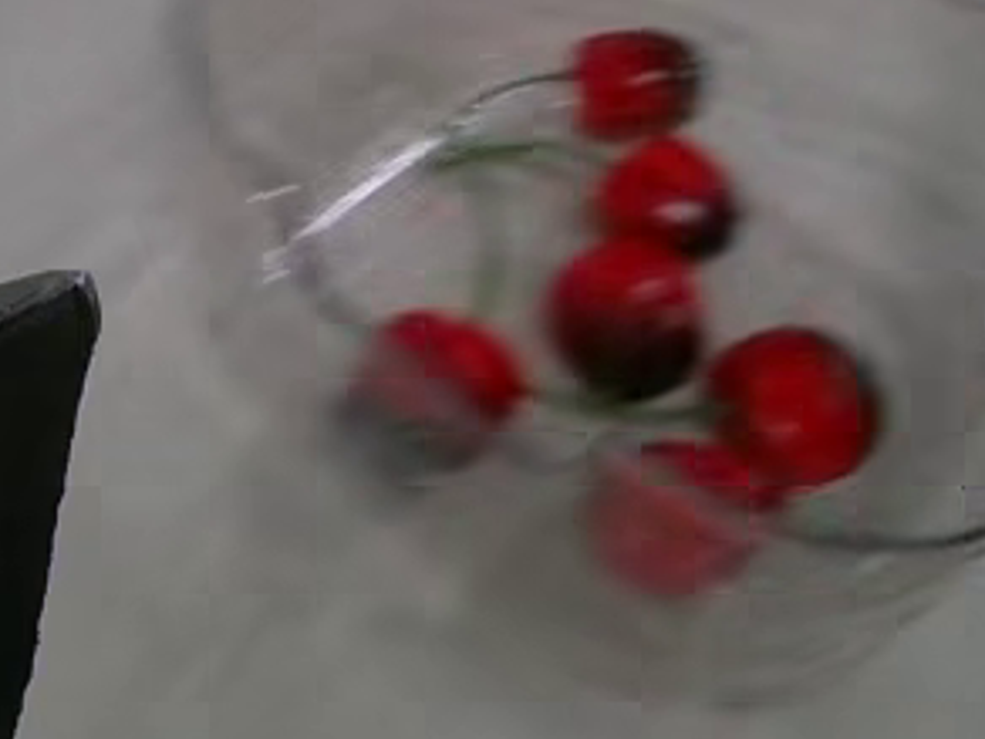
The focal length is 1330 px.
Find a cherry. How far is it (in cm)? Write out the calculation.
Pixel: (622, 308)
Edges: (624, 241), (624, 399)
Span in the image = 399 - 241 = 158 px
Real span ~ 3.1 cm
Depth = focal length * real span / span in the image = 1330 * 3.1 / 158 = 26.1 cm
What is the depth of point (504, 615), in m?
0.223
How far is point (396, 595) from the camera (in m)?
0.223
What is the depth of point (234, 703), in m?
0.209
